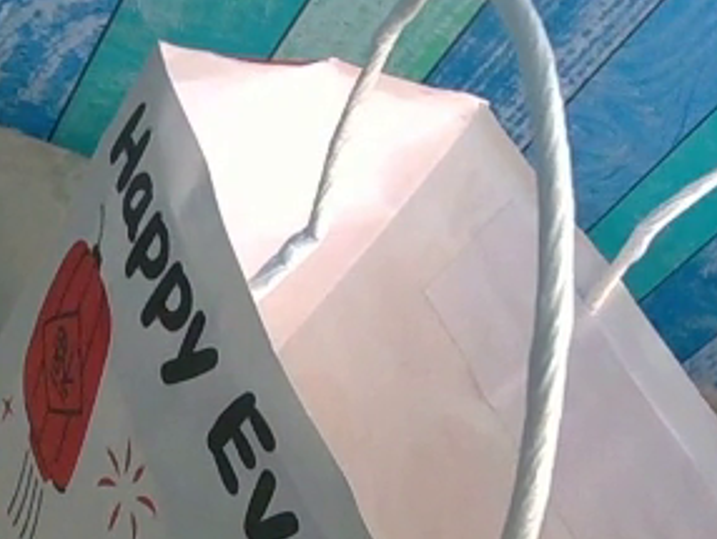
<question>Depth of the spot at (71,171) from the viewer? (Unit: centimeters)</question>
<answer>57.1 centimeters</answer>
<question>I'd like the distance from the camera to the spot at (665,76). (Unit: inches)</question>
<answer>25.7 inches</answer>
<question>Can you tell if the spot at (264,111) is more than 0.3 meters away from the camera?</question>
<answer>Nope</answer>
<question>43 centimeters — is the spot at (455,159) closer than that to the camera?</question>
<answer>Yep</answer>
